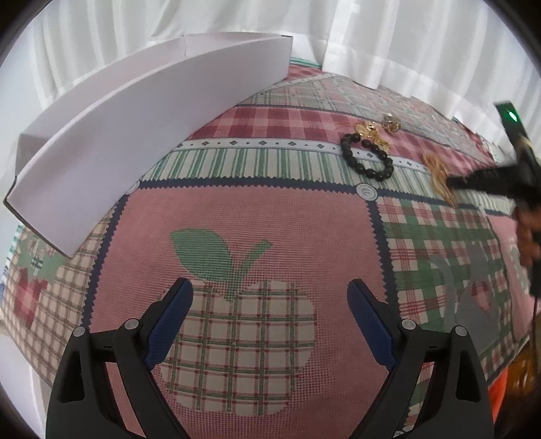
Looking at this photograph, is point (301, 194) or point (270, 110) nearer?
point (301, 194)

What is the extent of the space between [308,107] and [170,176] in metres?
0.228

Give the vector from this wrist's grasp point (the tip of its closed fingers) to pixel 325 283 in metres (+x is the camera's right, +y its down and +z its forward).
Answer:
(0.041, 0.008, 0.013)

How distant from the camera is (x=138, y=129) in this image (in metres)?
0.157

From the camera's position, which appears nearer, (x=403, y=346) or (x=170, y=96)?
(x=403, y=346)

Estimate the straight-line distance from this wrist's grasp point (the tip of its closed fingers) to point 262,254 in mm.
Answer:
26

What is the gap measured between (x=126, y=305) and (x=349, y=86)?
1.745 ft

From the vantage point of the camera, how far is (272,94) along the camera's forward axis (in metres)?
0.306

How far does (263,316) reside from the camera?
0.128m

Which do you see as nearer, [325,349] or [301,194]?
[325,349]

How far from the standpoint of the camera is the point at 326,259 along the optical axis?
0.503 ft

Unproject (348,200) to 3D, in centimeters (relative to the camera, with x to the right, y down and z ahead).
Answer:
(7.5, -2.2, 18.6)

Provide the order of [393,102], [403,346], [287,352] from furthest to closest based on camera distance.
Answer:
[393,102] > [287,352] > [403,346]

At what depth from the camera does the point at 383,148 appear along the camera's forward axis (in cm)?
23.2

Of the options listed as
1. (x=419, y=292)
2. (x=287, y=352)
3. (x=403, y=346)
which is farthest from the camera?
(x=419, y=292)

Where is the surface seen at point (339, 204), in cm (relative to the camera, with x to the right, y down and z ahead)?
(6.4, -1.8, 18.3)

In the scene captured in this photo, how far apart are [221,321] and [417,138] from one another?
1.302 ft

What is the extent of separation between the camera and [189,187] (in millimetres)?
186

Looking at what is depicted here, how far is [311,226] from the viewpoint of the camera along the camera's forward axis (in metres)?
0.169

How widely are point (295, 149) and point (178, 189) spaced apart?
0.131 m

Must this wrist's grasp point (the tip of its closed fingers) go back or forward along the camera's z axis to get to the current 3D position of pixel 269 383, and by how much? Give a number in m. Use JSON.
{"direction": "back", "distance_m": 0.029}

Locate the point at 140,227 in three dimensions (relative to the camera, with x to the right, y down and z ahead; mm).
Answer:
(-113, 3, 160)

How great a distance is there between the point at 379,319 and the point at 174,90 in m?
0.249

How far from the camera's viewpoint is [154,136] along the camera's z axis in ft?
0.594

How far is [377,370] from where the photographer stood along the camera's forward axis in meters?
0.104

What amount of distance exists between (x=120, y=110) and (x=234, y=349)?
0.681ft

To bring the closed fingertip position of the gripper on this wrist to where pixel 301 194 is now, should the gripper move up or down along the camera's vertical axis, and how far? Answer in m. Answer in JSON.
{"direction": "up", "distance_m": 0.062}
